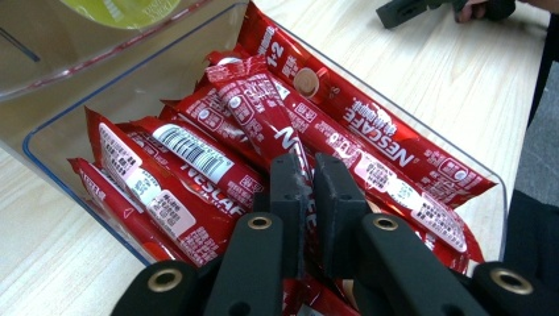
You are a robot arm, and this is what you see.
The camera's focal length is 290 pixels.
Less than 5 centimeters between the lens and pixel <397, 236>?

nope

Less than 4.8 centimeters between the lens and pixel <232, 65>?

nope

Less than 5 centimeters between the lens and the tray wall near <58, 178>?

nope

Less than 5 centimeters between the lens and pixel <104, 131>?

nope

Less than 10 centimeters between the lens and pixel <340, 196>?

yep

Less than 20 centimeters between the lens and pixel <375, 140>?

yep

